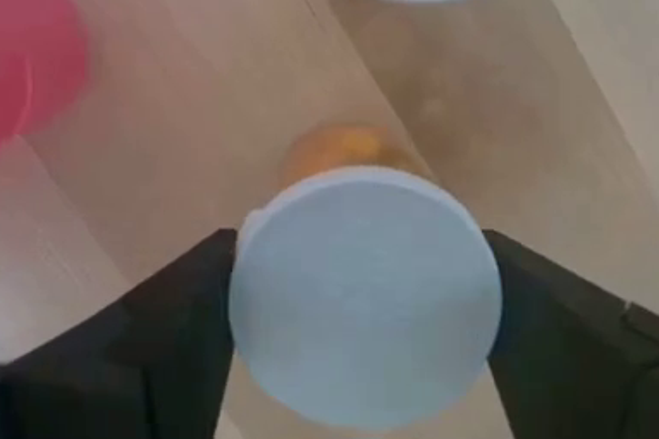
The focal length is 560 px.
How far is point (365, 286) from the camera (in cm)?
8.8
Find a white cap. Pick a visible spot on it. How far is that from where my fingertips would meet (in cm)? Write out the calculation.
Where the fingertips would meet: at (353, 262), depth ≈ 10.9 cm
White cap: at (363, 295), depth ≈ 8.9 cm
Forward = object depth - fingertip depth = 8.9 - 10.9 = -2.0 cm
Right of the fingertips ≈ 0.0 cm
Down from the fingertips ≈ 0.2 cm
Distance = sqrt(forward^2 + right^2 + down^2) = sqrt((-2.0)^2 + 0.0^2 + 0.2^2) = 2.0 cm
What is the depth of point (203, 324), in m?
0.074
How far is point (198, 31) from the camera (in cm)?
15.0
